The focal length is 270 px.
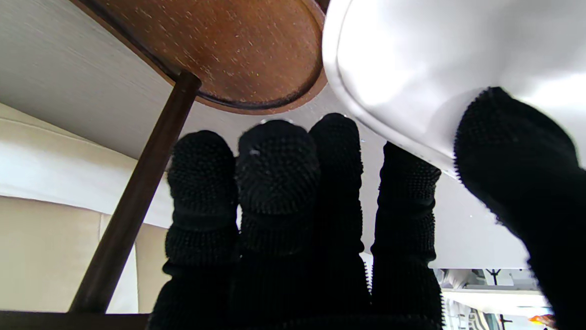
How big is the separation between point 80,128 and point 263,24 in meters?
0.245

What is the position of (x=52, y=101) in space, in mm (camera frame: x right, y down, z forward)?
(-213, -56, 247)

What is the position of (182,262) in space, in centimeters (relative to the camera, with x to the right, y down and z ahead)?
(-3.8, 3.3, 9.4)

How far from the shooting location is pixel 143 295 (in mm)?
303

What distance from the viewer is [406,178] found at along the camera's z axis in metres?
0.119

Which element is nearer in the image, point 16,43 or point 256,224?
point 256,224

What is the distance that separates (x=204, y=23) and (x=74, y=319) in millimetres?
151

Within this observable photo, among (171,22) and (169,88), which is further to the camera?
(169,88)

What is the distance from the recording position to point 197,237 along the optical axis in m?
0.092

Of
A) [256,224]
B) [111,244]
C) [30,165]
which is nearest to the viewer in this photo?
[256,224]

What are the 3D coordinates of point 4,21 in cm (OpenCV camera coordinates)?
(-18.1, -9.0, 17.4)

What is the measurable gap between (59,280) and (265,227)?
0.956 feet

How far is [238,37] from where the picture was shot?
0.156 meters

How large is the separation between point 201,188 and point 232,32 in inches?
4.25

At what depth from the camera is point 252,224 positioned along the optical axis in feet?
0.251

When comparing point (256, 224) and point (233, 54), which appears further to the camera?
point (233, 54)

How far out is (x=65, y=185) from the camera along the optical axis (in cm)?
27.9

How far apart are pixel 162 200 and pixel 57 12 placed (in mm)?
238

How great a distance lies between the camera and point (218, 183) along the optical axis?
82 mm

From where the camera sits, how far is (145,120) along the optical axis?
25.3cm

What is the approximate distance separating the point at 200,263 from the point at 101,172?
11.02 inches

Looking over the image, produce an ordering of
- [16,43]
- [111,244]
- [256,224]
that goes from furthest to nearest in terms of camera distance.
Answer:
[16,43], [111,244], [256,224]

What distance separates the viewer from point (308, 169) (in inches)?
2.66
